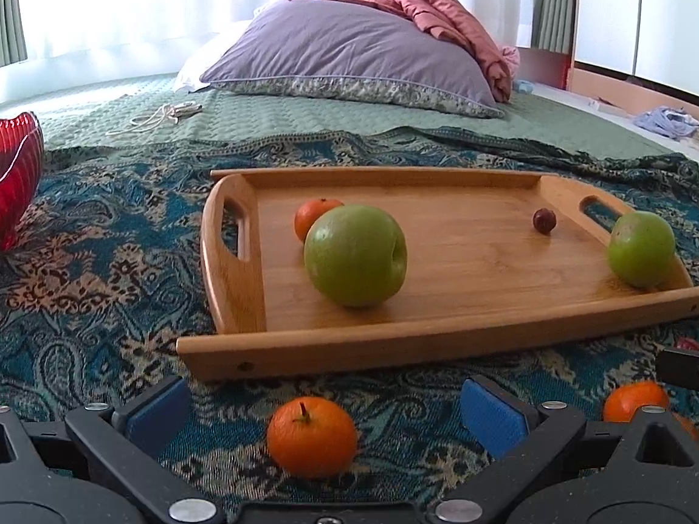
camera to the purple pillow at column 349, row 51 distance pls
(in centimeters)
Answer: Approximately 92 cm
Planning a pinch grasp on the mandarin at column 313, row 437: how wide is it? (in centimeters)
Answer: Approximately 4 cm
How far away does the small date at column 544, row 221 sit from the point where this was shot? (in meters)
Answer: Approximately 0.36 m
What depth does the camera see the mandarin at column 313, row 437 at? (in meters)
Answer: Approximately 0.16 m
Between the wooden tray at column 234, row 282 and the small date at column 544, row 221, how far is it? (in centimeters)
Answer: Approximately 27 cm
